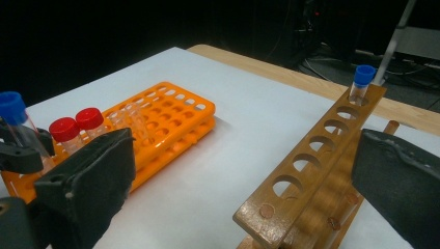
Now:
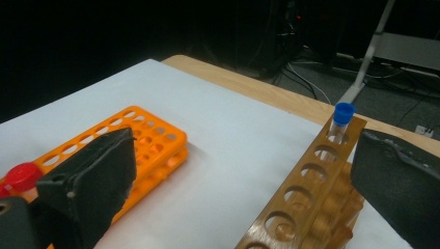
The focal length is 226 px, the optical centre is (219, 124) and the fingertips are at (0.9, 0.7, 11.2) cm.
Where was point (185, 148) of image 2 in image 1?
[212, 118]
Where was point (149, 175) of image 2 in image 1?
[181, 138]
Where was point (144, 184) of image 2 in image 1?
[176, 145]
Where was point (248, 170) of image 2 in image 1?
[270, 139]
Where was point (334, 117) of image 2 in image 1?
[354, 81]
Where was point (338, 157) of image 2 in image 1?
[357, 116]
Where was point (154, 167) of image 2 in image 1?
[183, 132]
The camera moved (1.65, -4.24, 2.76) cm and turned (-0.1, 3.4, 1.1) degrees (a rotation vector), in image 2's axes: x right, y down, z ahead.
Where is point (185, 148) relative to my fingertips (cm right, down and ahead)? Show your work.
Match in image 1: (212, 118)
Lens distortion: small
Corrected for the turn = (212, 118) rotated by (0.1, -3.4, -1.1) degrees = (198, 118)
Parallax in y = 118 - 148 = -30 px
Pixels from centre = 118 - 124 = -6 px
Depth = (focal length * move down - pixels from centre * move ahead) / parallax = (226 * (-4.24) - (-6) * 2.76) / (-30) = (-958.24 - (-16.56)) / (-30) = -941.68 / (-30) = 31.4 cm
Right of the camera: about -4.8 cm
Down from the camera: about 3.5 cm
From the fingertips = (right, down, depth) - fingertips = (-4.8, 3.5, 31.4) - (0.9, 0.7, 11.2) = (-5.7, 2.8, 20.2) cm
Between the fingers? no
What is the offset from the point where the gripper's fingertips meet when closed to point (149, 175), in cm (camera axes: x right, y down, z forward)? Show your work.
Match in image 1: (181, 138)
Lens distortion: small
Corrected for the turn = (181, 138) rotated by (0.1, -3.4, -1.1) degrees = (167, 139)
Parallax in y = 139 - 175 = -36 px
Pixels from centre = 139 - 124 = 15 px
Depth = (focal length * move down - pixels from centre * move ahead) / parallax = (226 * (-4.24) - 15 * 2.76) / (-36) = (-958.24 - 41.4) / (-36) = -999.64 / (-36) = 27.8 cm
Right of the camera = (x - centre x) * depth / focal length = (149 - 219) * 27.8 / 226 = -8.6 cm
Down from the camera = (y - centre y) * depth / focal length = (175 - 124) * 27.8 / 226 = 6.3 cm
From the fingertips = (right, down, depth) - fingertips = (-8.6, 6.3, 27.8) - (0.9, 0.7, 11.2) = (-9.5, 5.6, 16.6) cm
Between the fingers? no
